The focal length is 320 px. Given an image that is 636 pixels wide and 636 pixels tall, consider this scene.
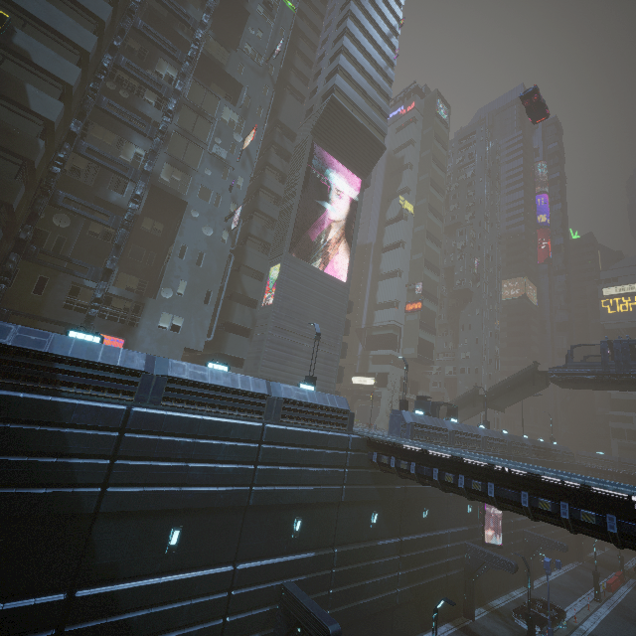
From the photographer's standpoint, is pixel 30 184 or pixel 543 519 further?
pixel 30 184

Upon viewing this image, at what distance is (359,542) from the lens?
1911 cm

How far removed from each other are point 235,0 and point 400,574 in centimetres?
5317

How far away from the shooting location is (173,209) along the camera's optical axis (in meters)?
28.8

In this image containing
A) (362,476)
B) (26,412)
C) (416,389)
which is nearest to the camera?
(26,412)

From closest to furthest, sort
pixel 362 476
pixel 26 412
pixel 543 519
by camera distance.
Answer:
pixel 26 412 < pixel 543 519 < pixel 362 476

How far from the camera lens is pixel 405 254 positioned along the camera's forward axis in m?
59.7

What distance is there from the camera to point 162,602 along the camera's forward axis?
12.1 m

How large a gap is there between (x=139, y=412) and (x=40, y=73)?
22743 mm

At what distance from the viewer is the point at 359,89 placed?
37531 mm

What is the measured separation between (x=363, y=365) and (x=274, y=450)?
1686 inches

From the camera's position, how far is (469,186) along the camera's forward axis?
76.5m

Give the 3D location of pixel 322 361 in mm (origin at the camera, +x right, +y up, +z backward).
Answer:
(461, -4460, -32812)

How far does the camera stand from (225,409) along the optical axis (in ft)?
49.2

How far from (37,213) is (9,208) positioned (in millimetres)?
1568

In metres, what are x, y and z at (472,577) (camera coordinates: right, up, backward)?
(11.97, -20.12, -24.62)

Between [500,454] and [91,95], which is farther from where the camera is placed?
[500,454]

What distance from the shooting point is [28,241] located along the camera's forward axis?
742 inches

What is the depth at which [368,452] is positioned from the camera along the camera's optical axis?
19.8 m

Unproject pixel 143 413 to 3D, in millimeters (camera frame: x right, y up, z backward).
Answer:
(-6791, -3734, -12383)

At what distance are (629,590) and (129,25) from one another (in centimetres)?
7192

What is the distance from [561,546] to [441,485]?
25.5 m

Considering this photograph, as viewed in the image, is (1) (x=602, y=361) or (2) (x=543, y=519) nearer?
(2) (x=543, y=519)
